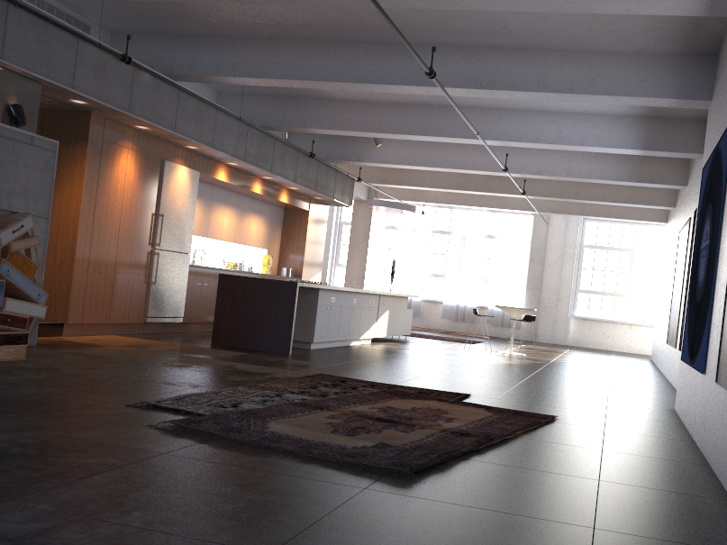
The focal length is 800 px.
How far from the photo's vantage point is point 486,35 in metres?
9.01

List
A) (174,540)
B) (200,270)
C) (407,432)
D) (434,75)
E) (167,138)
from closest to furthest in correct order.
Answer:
(174,540) < (407,432) < (434,75) < (167,138) < (200,270)

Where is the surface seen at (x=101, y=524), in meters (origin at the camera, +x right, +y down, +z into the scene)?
(-0.96, 0.93, 2.99)

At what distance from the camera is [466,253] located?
23.8 metres

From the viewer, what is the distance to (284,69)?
10.2 metres

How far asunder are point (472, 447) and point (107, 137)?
23.0 feet

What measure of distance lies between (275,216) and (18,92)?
8.30 meters

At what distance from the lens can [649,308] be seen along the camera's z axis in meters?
22.4

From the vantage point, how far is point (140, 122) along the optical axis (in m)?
10.3

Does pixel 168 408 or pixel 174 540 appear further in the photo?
pixel 168 408

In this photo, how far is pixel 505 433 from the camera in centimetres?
575

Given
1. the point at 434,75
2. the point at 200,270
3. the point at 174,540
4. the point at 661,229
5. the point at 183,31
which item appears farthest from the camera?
the point at 661,229

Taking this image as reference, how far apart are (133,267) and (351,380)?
421 centimetres

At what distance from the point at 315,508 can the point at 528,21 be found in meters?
6.44

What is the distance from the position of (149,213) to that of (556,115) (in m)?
6.09

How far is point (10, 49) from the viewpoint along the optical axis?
7940mm

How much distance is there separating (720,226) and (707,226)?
42.2 inches

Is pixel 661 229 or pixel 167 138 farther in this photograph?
pixel 661 229

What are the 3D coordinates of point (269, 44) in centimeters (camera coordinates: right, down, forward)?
(-117, -287, 1028)

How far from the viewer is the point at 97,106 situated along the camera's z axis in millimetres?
9548

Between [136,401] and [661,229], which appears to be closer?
[136,401]

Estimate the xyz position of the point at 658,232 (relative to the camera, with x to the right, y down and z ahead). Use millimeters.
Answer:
(8494, -1149, 22400)

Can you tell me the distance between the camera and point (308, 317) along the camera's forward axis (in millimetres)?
11721
